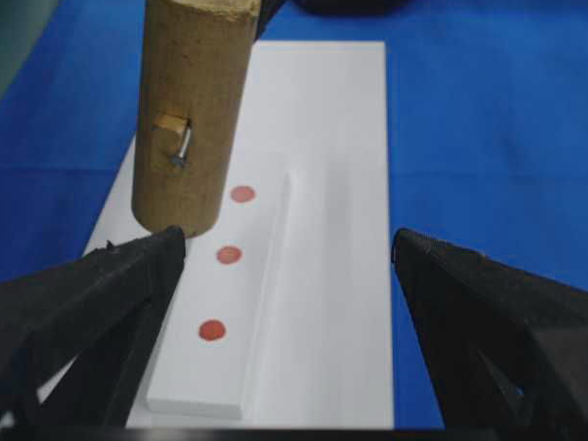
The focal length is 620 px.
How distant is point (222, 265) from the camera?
0.413 m

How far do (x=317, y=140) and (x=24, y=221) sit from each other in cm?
24.9

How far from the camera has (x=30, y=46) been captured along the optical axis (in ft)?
2.170

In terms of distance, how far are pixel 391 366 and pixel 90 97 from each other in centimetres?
39.9

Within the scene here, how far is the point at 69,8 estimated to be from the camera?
0.731 metres

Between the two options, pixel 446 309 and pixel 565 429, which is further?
pixel 446 309

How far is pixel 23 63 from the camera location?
0.646 m

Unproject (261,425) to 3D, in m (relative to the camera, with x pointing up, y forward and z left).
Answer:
(-0.117, 0.353, 0.019)

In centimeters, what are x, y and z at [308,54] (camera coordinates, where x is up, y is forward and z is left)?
(17.1, 63.5, -1.4)

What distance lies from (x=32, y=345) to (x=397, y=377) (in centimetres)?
31.1

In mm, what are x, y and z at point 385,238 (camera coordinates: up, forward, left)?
(-13, 452, -67)

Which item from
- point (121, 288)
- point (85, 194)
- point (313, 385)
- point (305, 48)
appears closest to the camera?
point (121, 288)

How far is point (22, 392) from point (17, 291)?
0.079 ft

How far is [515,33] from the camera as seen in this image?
2.151ft

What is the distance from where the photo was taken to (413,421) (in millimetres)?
354

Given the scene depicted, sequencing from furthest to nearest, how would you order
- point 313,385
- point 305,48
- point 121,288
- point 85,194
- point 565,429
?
point 305,48
point 85,194
point 313,385
point 121,288
point 565,429

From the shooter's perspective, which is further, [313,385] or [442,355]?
[313,385]

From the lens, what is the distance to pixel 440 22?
67.6cm

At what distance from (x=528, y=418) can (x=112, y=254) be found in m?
0.088

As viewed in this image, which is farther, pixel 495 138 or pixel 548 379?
pixel 495 138

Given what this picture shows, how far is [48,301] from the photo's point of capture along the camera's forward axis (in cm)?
10.3

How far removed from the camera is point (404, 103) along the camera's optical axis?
1.887 ft

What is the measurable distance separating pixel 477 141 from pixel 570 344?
465 millimetres
